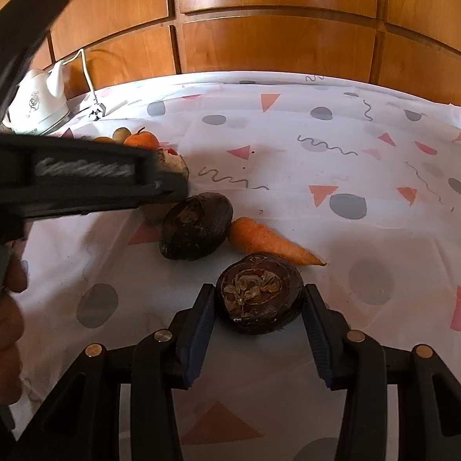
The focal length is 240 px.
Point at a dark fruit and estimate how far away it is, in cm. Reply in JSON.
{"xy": [260, 290], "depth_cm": 10.9}
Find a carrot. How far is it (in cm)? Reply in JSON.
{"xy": [249, 237], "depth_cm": 13.8}
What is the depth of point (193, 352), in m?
0.072
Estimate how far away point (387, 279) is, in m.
0.134
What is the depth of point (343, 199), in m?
0.185
